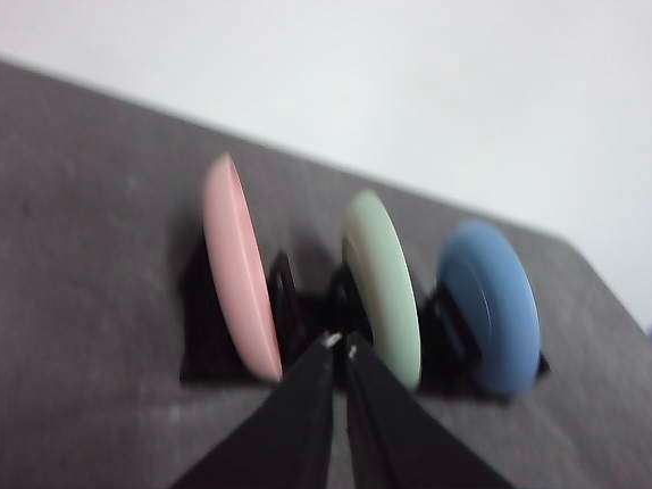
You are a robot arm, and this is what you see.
Is the pink plate located at [236, 266] beyond where the jaws end up after a 50 cm advance along their pointing direction? Answer: no
Is the blue plate located at [482, 272] beyond where the jaws end up after a 67 cm advance along their pointing direction? Answer: no
Would a move to the left bring the gripper in line with the pink plate located at [236, 266]? Answer: yes
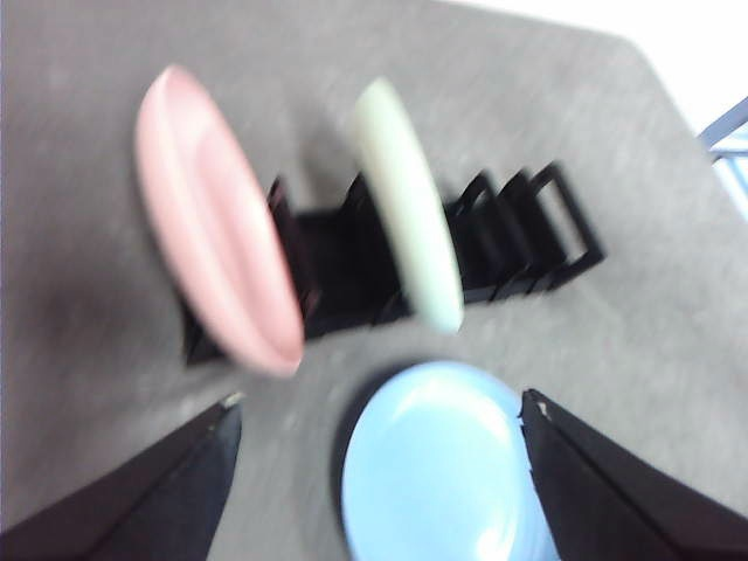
Is the blue plate located at [437, 482] beyond where the jaws end up after a 10 cm advance along their pointing direction? Answer: yes
Is the pink plate located at [219, 199] beyond where the jaws end up after a 60 cm advance along their pointing direction? Answer: no
Would a move to the left bring the gripper in line with the blue plate located at [437, 482]? Answer: no
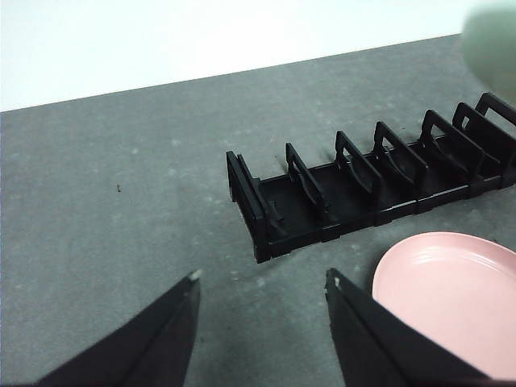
Is the rack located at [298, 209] beyond where the jaws end up after a 20 cm advance along their pointing direction? Answer: yes
Would a move to the left bring the gripper in line with the rack? Answer: no
